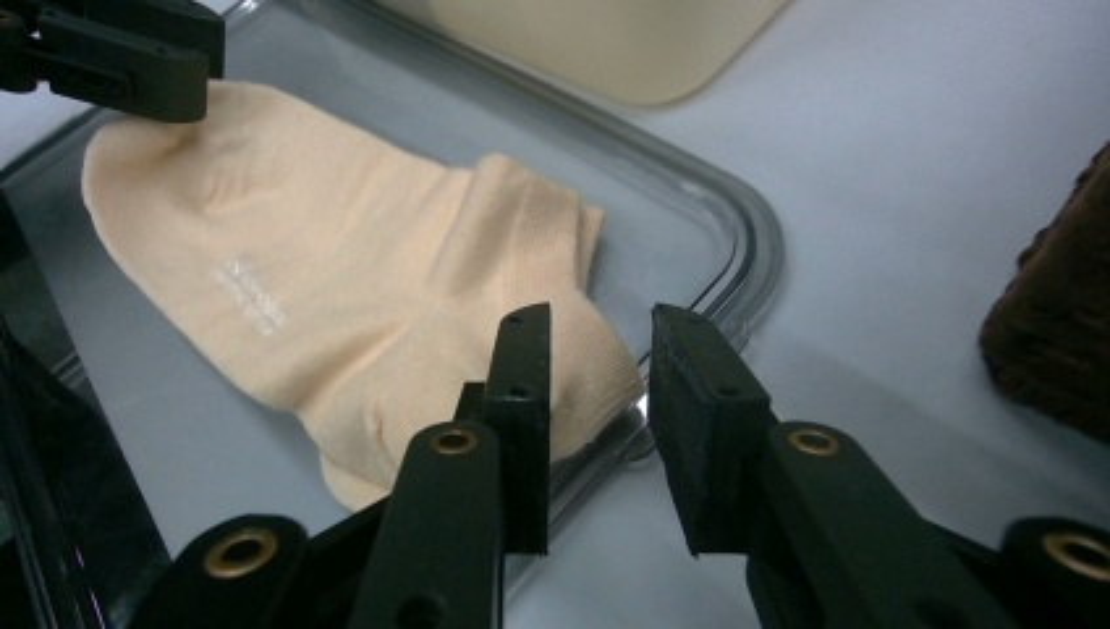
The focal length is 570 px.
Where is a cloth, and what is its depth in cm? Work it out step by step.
Pixel: (336, 258)
Edges: (239, 385), (466, 171)
Apparent size = sqrt((466 - 239)^2 + (385 - 171)^2) = 312 px
Actual size: about 8.4 cm
Distance = focal length * actual size / apparent size = 570 * 8.4 / 312 = 15.3 cm
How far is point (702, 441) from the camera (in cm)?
7.4
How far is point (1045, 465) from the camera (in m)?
0.108
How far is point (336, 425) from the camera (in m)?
0.124
